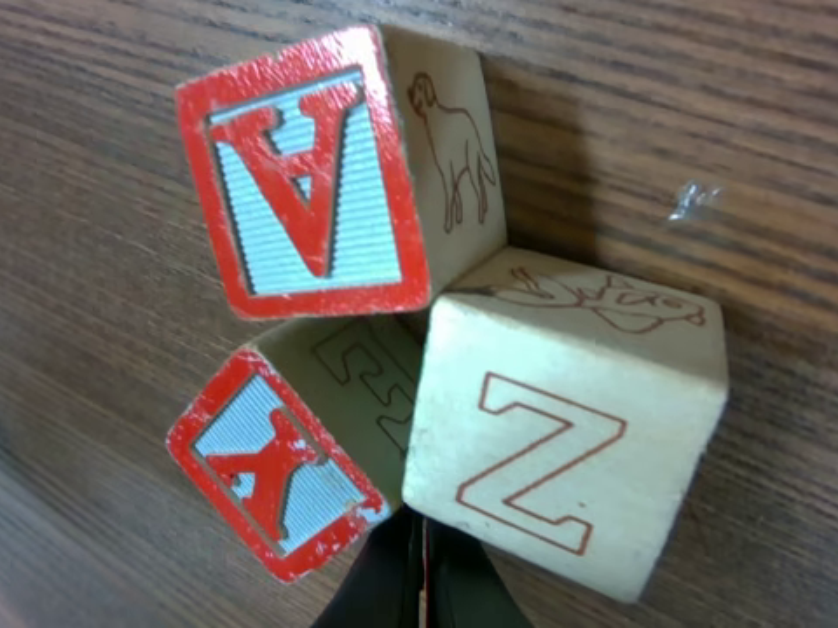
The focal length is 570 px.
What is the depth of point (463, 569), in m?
0.07
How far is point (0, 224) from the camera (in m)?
0.14
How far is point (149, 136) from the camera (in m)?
0.11
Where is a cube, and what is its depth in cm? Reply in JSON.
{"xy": [575, 384], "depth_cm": 5.6}
